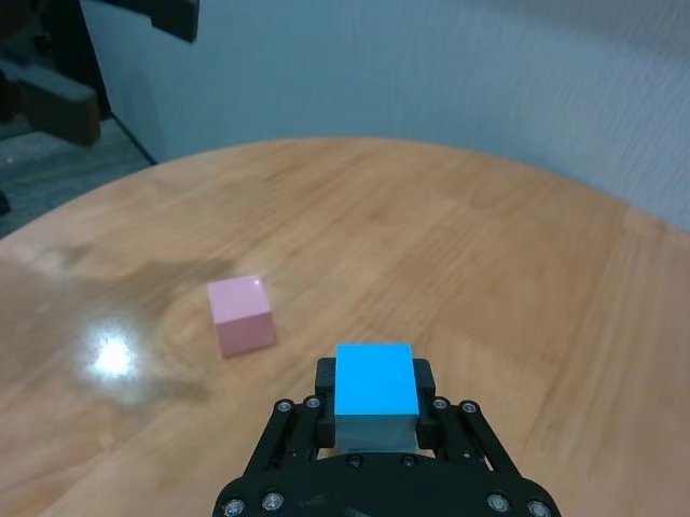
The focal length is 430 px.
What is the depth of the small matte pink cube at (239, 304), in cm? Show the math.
Real size ≈ 4.1 cm
Edge pixels: (234, 278), (249, 349)
Size in the image = √((249 − 234)² + (349 − 278)²) = 73 px
Depth = focal length × real size ÷ size in the image = 430 × 4.1 ÷ 73 = 24.2 cm
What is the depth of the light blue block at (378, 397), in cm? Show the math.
Real size ≈ 2.7 cm
Edge pixels: (335, 397), (416, 397)
Size in the image = 416 − 335 = 81 px
Depth = focal length × real size ÷ size in the image = 430 × 2.7 ÷ 81 = 14.3 cm
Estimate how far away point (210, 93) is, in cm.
105.1
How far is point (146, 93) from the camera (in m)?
1.508
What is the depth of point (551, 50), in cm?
39.1
